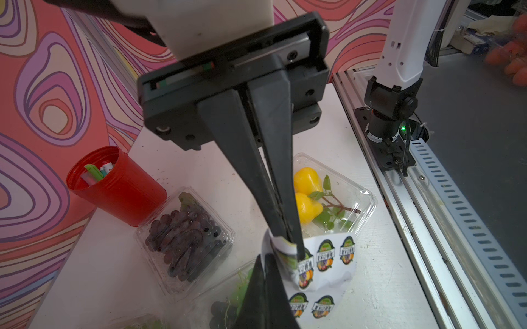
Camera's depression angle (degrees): 51
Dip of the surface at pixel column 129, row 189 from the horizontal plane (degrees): 88
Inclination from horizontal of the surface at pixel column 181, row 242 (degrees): 7
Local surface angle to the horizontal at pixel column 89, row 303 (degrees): 0
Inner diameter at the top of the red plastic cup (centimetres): 10.0
